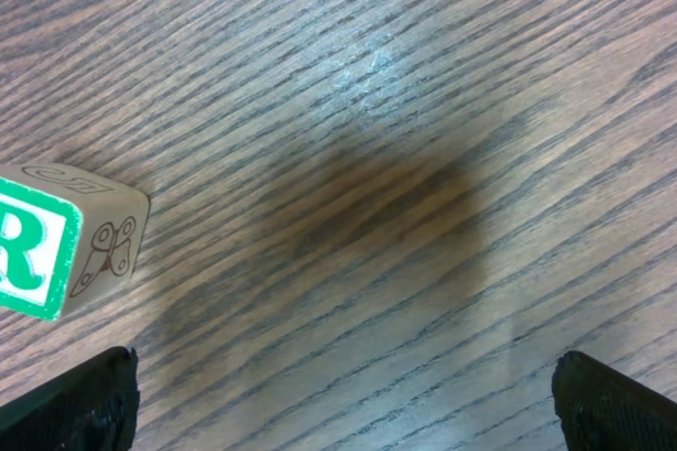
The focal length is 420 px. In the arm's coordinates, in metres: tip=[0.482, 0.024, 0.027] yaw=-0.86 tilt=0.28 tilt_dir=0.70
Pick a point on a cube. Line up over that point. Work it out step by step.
Cube: at (49, 220)
Where the gripper would land: (356, 319)
Offset right in the image ≈ -0.070 m
Offset up in the image ≈ 0.034 m
Image right, in the arm's axes = (cos(yaw), sin(yaw)) = (cos(-0.86), sin(-0.86)) = (0.652, -0.758)
Image up, in the arm's axes = (-sin(yaw), cos(yaw)) = (0.758, 0.652)
Move = offset right × image right + offset up × image up = -0.070 × (0.652, -0.758) + 0.034 × (0.758, 0.652) = (-0.020, 0.075) m
Goal = tip + move = (0.482, 0.024) + (-0.020, 0.075) = (0.462, 0.099) m
Length of the move = √((-0.020)² + 0.075²) = 0.078 m
Lined up to begin with (within 0.02 m)? 0.078 ≥ 0.02, so no
